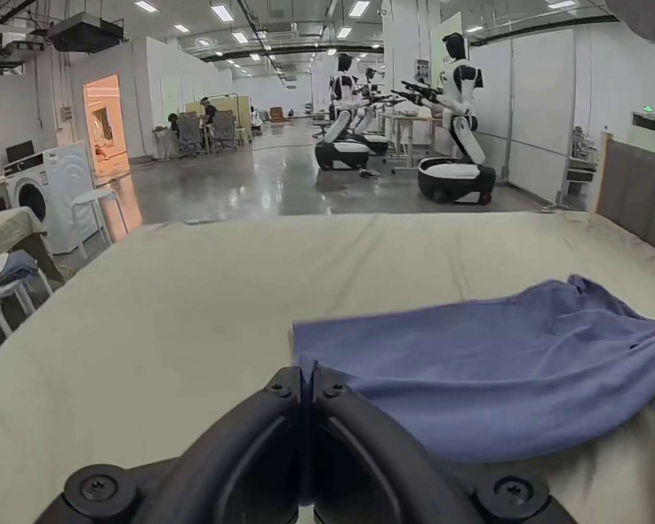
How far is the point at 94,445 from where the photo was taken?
0.809ft

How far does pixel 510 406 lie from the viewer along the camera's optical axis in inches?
10.68

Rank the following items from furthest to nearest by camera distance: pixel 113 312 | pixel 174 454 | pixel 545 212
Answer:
1. pixel 545 212
2. pixel 113 312
3. pixel 174 454

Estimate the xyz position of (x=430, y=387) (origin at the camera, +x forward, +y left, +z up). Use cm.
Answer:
(28.1, -10.9, -13.2)

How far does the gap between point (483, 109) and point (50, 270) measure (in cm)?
485.8

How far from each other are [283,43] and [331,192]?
677.1 cm

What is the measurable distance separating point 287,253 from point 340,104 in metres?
3.397

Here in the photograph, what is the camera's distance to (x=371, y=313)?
514 mm

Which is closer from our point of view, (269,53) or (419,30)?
(419,30)

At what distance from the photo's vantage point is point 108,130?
5.746m

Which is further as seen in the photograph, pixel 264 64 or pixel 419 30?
pixel 264 64

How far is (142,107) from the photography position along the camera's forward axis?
17.584 ft

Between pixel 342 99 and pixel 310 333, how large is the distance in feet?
12.008

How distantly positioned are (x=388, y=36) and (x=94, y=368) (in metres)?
6.825

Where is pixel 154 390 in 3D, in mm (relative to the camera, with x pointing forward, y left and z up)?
(347, 242, -187)

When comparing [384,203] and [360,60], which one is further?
[360,60]

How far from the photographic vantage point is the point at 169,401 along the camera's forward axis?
0.334 metres

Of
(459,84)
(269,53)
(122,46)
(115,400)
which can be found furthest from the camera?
(269,53)

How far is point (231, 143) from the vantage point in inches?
245.75

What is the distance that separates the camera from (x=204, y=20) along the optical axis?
5.693 metres

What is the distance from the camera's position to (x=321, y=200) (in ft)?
9.022

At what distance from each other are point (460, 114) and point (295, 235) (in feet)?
7.376

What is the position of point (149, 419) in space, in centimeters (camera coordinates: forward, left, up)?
(30.3, 22.7, -21.0)
